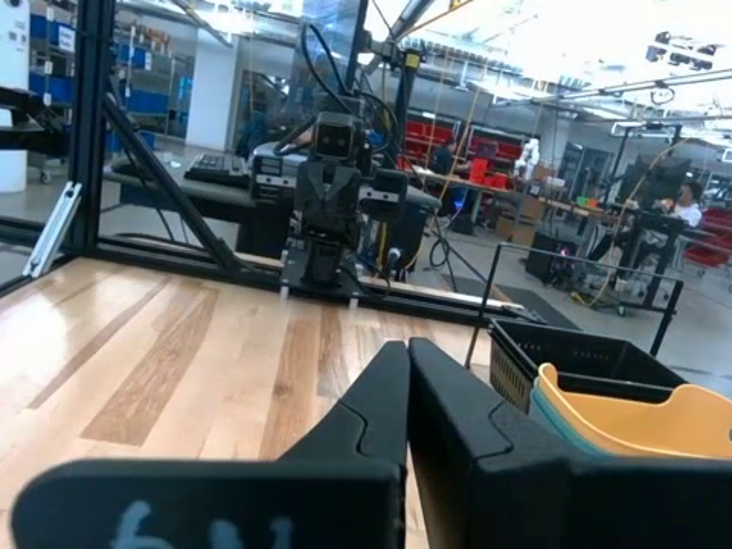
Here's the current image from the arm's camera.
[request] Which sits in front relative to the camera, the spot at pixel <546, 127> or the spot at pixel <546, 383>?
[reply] The spot at pixel <546, 383>.
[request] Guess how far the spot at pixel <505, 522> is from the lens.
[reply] 5.5 cm.
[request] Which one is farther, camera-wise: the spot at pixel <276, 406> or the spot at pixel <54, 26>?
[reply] The spot at pixel <54, 26>.
